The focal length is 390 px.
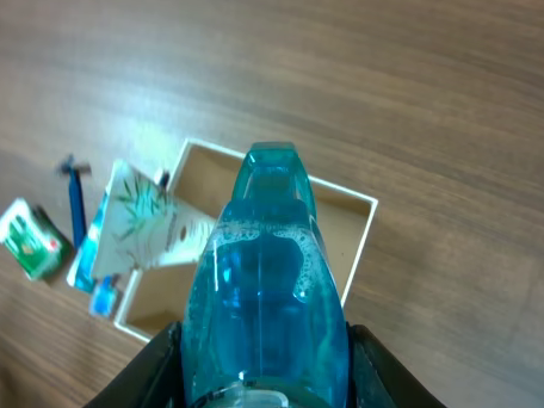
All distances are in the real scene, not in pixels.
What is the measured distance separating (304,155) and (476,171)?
18.6cm

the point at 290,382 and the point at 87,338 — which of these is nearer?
the point at 290,382

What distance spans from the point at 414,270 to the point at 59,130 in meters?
0.49

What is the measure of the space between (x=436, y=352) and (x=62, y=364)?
0.43 m

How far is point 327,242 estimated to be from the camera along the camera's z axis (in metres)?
0.43

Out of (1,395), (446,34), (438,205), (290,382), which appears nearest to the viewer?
(290,382)

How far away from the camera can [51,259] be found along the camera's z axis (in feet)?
1.54

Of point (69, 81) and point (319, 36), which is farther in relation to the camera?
point (69, 81)

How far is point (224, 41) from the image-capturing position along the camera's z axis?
1.631 feet

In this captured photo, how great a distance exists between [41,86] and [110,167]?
0.570ft

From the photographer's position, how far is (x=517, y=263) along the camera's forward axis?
0.39 metres

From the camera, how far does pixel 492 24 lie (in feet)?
1.42

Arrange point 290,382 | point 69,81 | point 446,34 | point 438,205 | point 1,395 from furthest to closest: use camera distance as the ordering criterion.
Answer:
point 69,81, point 1,395, point 446,34, point 438,205, point 290,382

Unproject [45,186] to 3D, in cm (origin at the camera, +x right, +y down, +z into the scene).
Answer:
(-30.0, -2.3, 51.3)

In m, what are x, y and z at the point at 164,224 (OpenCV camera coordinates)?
(-0.083, 0.016, 0.299)

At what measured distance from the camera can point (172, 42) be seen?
0.51 m

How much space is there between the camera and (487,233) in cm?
39.8

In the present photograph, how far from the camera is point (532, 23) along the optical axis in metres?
0.42

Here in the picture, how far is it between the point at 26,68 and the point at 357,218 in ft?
1.68

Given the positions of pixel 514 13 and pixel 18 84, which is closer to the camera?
pixel 514 13

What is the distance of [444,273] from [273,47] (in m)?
0.33

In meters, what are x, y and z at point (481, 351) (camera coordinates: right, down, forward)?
(0.208, 0.146, 0.381)

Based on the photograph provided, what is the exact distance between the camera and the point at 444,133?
423mm
